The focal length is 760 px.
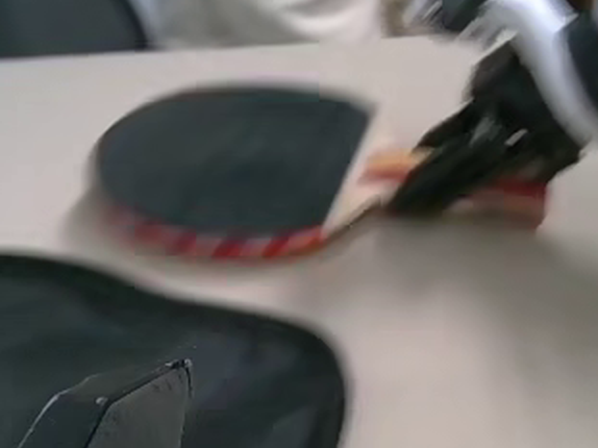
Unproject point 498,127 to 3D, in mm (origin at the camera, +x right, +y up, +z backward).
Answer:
(97, 46, -368)

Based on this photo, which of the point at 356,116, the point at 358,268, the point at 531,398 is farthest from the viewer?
the point at 356,116

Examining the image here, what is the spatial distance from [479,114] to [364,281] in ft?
0.332

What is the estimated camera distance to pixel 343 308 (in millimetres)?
358

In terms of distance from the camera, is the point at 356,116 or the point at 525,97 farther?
the point at 356,116

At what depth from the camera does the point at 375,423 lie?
29.0cm

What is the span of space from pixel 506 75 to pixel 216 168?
0.199m

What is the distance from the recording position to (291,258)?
0.401 m

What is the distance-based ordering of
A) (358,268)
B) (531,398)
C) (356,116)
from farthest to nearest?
(356,116) > (358,268) > (531,398)

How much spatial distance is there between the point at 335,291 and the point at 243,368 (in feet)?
0.229

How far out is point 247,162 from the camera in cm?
48.8

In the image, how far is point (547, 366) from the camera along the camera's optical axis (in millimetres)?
307

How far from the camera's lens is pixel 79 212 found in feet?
1.583

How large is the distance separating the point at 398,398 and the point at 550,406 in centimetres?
6.1

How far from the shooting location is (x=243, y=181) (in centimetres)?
46.7

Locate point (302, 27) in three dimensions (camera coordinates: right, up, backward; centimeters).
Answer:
(0.8, 25.7, -104.9)

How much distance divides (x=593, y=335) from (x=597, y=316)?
0.015 metres

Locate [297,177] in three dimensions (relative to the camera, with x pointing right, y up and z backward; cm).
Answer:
(0.0, 2.7, -46.4)

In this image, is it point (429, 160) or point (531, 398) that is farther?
point (429, 160)

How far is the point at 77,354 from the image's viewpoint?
34.3 cm

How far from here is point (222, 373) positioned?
32.0cm
